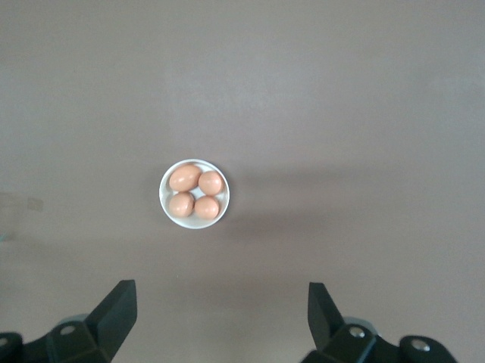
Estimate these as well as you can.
Let's figure out how wide the orange-brown egg near 180,206 is. Round it.
0.04 meters.

How far off is the orange-brown egg near 180,206 from whoever took this picture? Round it.
0.49 meters.

